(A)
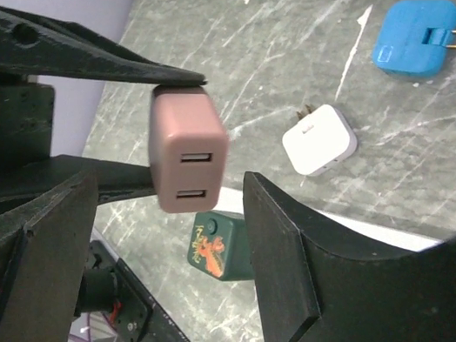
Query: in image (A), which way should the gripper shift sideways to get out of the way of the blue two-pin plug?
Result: left
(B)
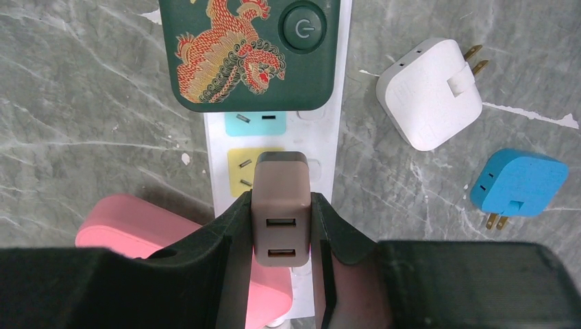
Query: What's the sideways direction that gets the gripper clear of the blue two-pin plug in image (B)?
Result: left
